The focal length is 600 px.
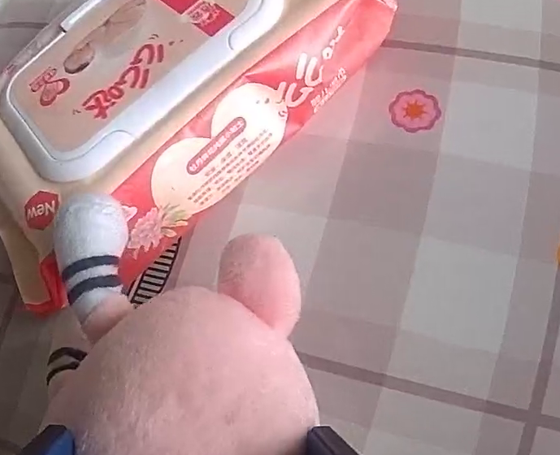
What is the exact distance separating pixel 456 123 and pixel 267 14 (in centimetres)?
8.2

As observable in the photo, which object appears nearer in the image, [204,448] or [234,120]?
[204,448]

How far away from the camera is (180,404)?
120 millimetres

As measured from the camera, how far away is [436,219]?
0.218m

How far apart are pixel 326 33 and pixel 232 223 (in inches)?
3.23

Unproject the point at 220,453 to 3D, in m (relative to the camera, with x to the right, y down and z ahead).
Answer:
(-0.011, 0.046, 0.118)

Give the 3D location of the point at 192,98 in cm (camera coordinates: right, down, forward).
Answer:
(-2.9, -4.5, 20.6)

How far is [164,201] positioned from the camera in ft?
0.697

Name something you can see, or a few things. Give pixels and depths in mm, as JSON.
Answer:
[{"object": "plush", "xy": [185, 444], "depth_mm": 117}]

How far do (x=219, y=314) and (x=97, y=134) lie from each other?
0.333ft

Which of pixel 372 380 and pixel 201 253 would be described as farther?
pixel 201 253

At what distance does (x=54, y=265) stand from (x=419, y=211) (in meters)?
0.132

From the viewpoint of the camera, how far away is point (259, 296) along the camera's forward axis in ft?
0.470

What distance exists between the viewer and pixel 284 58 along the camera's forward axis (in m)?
0.209

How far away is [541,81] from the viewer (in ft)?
0.743

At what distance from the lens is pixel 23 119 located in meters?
0.218

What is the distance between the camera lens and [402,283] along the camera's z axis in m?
0.212
